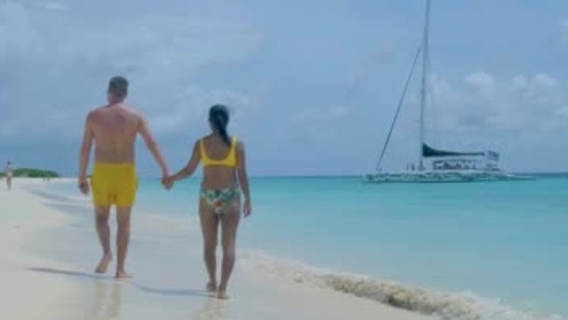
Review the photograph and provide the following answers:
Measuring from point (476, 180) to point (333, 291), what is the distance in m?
64.6

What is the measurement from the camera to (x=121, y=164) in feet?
21.9

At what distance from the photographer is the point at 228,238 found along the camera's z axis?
6.42 m

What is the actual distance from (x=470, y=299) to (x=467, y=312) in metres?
0.58

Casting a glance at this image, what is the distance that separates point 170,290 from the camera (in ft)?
21.5

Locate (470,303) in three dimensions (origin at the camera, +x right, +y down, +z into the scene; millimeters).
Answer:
(1831, 1403, 7068)

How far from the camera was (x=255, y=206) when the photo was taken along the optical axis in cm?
3353

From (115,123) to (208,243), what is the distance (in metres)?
1.40

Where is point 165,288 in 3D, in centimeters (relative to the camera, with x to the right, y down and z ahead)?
(-109, 118, 662)

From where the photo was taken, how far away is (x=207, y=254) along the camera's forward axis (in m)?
6.57

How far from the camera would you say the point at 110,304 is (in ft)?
17.4

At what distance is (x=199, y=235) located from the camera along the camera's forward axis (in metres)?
15.4

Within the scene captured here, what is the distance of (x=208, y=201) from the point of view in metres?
6.42

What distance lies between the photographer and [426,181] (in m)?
64.7

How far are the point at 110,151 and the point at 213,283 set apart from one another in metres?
1.55

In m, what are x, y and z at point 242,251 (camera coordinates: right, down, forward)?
(-0.70, 1.55, 12.22)
